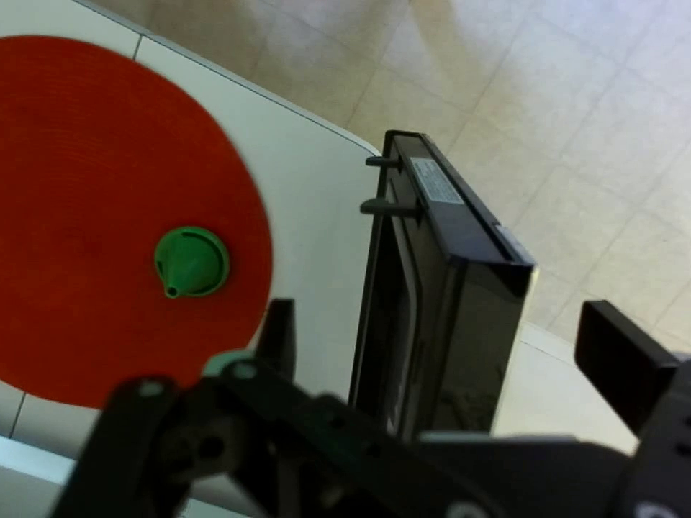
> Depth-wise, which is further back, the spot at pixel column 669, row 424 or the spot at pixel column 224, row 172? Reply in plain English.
Measured from the camera, the farther of the spot at pixel column 669, row 424 and the spot at pixel column 224, row 172 is the spot at pixel column 224, row 172.
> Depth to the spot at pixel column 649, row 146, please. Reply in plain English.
Relative to the camera, the spot at pixel column 649, row 146 sits at a depth of 1.168 meters.
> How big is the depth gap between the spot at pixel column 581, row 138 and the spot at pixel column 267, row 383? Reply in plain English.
In this image, the spot at pixel column 581, row 138 is behind the spot at pixel column 267, row 383 by roughly 1.053 meters.
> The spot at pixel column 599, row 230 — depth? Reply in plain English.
From the lens, the spot at pixel column 599, row 230 is about 1.241 meters away.
